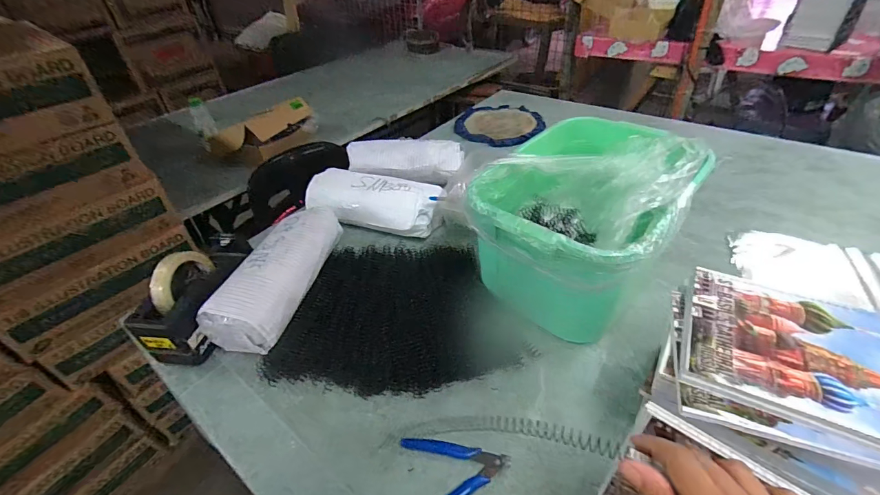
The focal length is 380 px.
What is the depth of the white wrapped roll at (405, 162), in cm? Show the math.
Edges: (347, 155), (463, 160)
Actual span: about 25.8 cm
Span in pixels = sqrt((463 - 347)^2 + (160 - 155)^2) = 116 px
Depth = focal length * actual span / span in pixels = 380 * 25.8 / 116 = 84.5 cm
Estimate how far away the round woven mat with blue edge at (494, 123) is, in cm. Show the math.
Edges: (453, 126), (546, 126)
Actual span: about 27.3 cm
Span in pixels = 546 - 453 = 93 px
Depth = focal length * actual span / span in pixels = 380 * 27.3 / 93 = 111.5 cm
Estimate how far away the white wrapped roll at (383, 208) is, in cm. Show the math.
Edges: (306, 190), (443, 215)
Actual span: about 27.6 cm
Span in pixels = sqrt((443 - 306)^2 + (215 - 190)^2) = 139 px
Depth = focal length * actual span / span in pixels = 380 * 27.6 / 139 = 75.5 cm
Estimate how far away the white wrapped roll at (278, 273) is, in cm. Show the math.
Edges: (333, 212), (215, 345)
Actual span: about 28.5 cm
Span in pixels = sqrt((333 - 215)^2 + (345 - 212)^2) = 178 px
Depth = focal length * actual span / span in pixels = 380 * 28.5 / 178 = 60.8 cm
